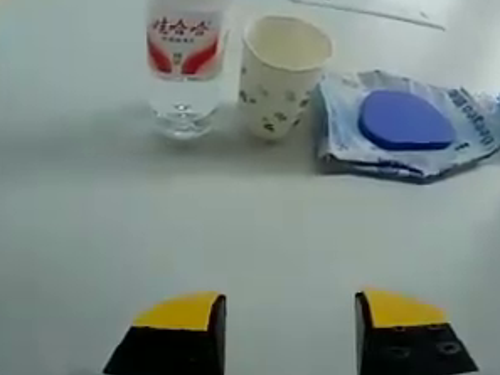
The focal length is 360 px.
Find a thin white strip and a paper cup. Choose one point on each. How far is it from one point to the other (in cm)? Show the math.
Thin white strip: pixel (361, 9), depth ~ 52.0 cm
Paper cup: pixel (283, 76), depth ~ 22.6 cm
Difference across the image ~ 19.8 cm
Depth difference = 52.0 - 22.6 = 29.4 cm
Total distance = sqrt(difference across the image**2 + depth difference**2) = sqrt(19.8**2 + 29.4**2) = 35.4 cm
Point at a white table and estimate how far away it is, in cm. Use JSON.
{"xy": [12, 227], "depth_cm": 17.4}
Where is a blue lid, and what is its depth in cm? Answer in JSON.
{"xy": [404, 123], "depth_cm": 32.3}
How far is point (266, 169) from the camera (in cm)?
26.2
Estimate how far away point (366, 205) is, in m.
0.26
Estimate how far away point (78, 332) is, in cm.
14.8
